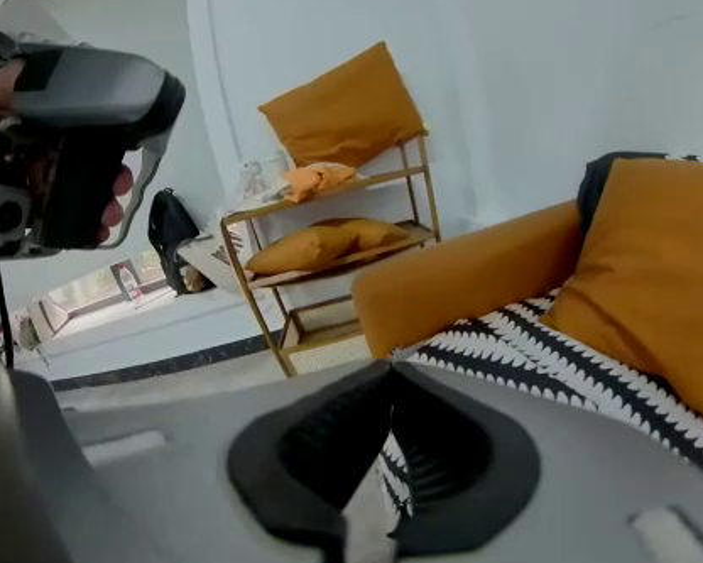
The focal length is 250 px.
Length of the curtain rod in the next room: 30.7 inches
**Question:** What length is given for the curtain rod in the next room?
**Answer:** 30.7 inches

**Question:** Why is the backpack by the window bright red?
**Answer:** It isn't red; it's black.

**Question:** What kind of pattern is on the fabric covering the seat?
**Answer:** It has black and white stripes with jagged, tooth-like edges.

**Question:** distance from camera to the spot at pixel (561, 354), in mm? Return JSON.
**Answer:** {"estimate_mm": 323}

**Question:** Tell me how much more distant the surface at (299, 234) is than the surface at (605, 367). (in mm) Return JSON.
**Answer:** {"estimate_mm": 489}

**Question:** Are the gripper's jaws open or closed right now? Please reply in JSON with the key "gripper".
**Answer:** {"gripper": "open"}

